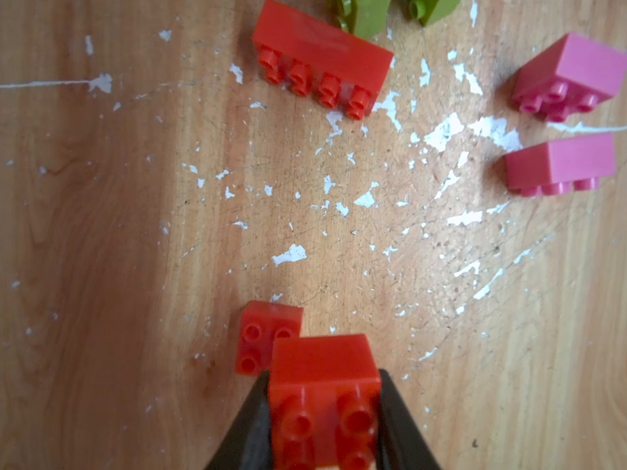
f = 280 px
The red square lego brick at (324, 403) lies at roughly 7.6 centimeters from the camera.
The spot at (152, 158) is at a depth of 16.1 centimeters.
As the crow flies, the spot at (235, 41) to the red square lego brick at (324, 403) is 17.1 centimeters.
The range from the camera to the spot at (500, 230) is 15.9 centimeters.
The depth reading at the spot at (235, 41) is 15.5 centimeters.
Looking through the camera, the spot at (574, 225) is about 15.8 centimeters away.
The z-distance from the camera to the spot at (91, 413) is 17.2 centimeters.
